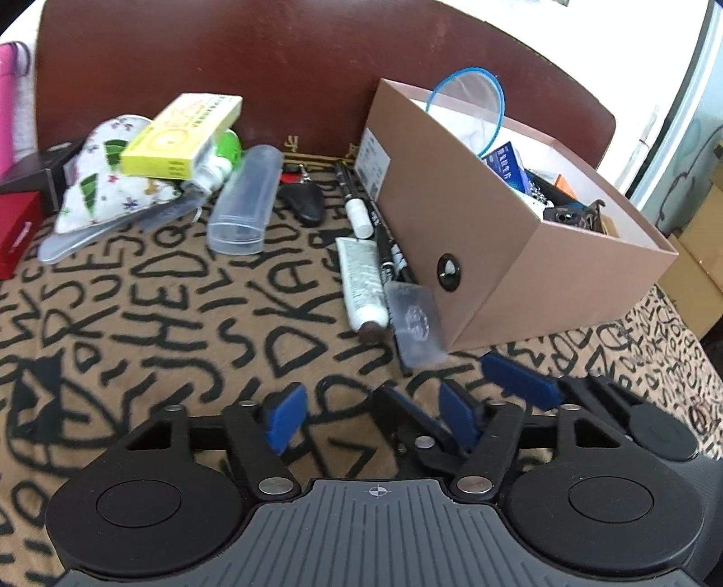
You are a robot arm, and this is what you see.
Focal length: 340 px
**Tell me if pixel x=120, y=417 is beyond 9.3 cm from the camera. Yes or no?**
yes

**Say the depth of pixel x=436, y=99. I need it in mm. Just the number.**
295

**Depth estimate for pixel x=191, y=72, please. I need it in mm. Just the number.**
238

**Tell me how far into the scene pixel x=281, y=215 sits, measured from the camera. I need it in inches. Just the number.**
11.2

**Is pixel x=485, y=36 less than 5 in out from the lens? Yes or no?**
no

